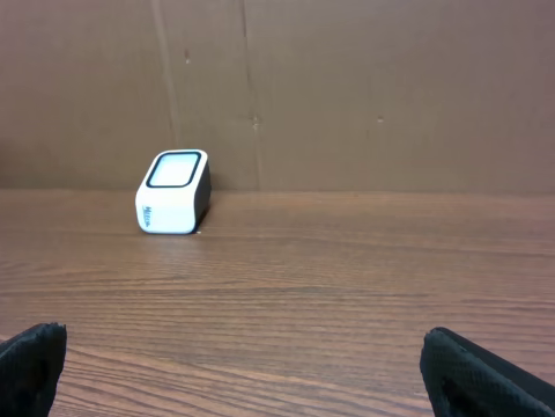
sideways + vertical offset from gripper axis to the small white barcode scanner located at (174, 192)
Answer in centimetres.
left: 10.0, down: 12.7
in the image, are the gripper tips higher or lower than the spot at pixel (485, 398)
higher
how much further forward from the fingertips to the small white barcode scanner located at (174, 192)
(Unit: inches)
16.1
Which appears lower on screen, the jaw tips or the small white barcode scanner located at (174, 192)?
the jaw tips
